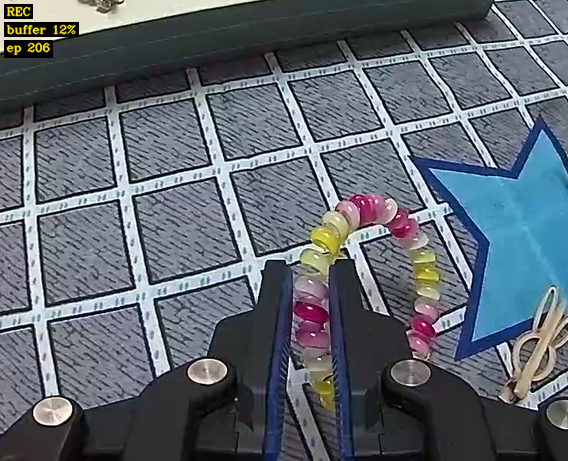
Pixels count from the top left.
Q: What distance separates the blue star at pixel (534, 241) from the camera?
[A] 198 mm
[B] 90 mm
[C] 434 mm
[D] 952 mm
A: A
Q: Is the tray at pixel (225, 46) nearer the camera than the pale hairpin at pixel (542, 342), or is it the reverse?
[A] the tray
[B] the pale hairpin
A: B
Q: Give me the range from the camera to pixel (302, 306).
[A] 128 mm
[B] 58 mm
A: A
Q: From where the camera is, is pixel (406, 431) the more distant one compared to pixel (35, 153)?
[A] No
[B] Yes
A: A
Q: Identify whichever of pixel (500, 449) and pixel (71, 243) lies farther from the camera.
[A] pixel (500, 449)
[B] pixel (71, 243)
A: B
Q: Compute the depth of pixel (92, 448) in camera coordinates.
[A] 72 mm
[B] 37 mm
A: A
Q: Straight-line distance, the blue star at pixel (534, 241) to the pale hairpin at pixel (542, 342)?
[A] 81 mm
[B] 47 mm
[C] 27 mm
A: B
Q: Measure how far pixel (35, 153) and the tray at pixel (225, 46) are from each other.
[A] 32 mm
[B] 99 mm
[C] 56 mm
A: B
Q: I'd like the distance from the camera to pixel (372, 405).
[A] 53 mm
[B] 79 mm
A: B
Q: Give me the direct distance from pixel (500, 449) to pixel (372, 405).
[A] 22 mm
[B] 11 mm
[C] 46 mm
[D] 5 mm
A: A
